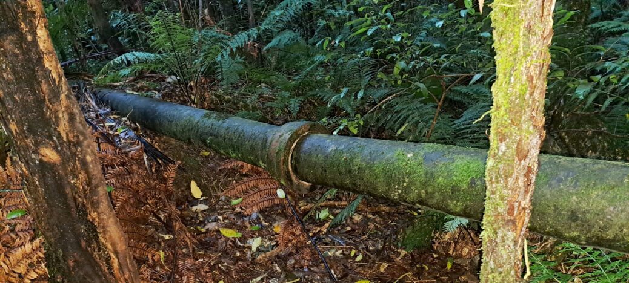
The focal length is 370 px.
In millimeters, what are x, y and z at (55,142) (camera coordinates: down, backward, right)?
(4, -1534, -1089)

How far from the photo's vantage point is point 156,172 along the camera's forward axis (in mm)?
3117

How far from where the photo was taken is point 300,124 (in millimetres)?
2262

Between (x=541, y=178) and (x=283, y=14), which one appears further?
(x=283, y=14)

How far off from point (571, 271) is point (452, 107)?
6.09ft

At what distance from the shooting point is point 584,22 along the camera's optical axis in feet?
10.0

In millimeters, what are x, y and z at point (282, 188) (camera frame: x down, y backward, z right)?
(424, -3299, -293)

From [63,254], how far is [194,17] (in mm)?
4275

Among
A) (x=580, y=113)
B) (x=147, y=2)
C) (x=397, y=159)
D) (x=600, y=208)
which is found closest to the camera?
(x=600, y=208)

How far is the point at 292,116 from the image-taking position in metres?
3.93

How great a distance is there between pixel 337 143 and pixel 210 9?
20.8ft

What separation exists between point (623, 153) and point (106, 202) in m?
3.49

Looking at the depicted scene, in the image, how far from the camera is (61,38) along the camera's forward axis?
5559mm

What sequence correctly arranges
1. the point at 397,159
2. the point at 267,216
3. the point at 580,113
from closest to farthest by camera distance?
the point at 397,159, the point at 580,113, the point at 267,216

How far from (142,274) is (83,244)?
31.4 inches

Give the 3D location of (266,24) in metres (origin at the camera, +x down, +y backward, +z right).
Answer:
(-1.39, -4.34, -0.57)

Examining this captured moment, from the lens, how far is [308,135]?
2273mm

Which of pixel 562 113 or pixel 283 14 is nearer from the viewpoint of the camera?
pixel 562 113

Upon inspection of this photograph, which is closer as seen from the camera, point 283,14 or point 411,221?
point 411,221

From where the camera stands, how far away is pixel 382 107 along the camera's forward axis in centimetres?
344

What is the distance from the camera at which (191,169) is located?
11.6ft

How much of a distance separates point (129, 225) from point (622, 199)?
267 centimetres

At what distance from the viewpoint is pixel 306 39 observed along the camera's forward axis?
6.55 m
